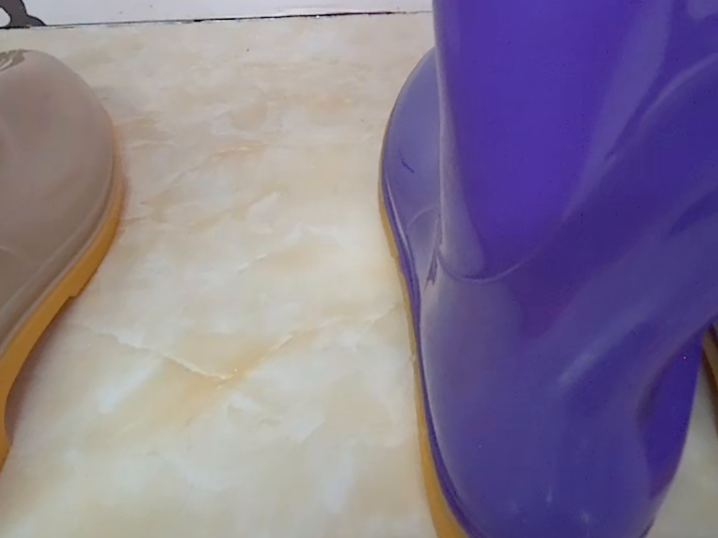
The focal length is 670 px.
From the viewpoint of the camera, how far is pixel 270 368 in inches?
9.72

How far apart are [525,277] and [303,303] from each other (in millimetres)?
151

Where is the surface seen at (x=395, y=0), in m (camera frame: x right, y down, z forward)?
(0.028, -0.186, 0.478)

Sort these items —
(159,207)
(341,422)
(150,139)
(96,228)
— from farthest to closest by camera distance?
(150,139)
(159,207)
(96,228)
(341,422)

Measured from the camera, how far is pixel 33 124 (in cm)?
25.7

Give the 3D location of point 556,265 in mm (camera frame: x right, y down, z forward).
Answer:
(36, -1, 119)

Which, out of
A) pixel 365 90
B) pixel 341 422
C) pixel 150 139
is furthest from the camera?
pixel 365 90

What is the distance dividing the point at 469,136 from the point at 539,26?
0.99 inches

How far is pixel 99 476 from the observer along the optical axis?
0.732 feet

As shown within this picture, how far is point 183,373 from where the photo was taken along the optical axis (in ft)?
0.81

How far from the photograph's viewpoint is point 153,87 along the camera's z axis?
38.5 cm

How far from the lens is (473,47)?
120 mm

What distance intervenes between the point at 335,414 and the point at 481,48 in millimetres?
144

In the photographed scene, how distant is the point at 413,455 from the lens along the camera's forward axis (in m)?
0.22

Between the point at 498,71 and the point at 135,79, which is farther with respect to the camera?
the point at 135,79

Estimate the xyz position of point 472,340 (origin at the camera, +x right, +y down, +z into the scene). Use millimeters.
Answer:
(25, 14, 148)

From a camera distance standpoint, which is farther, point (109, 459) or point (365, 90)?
point (365, 90)

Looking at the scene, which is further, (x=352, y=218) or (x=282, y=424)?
(x=352, y=218)

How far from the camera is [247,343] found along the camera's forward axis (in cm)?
25.5

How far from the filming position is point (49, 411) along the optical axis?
0.24 meters

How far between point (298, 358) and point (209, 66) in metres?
0.22

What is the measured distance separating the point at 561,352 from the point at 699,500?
113 mm

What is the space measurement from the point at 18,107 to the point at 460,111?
194 mm
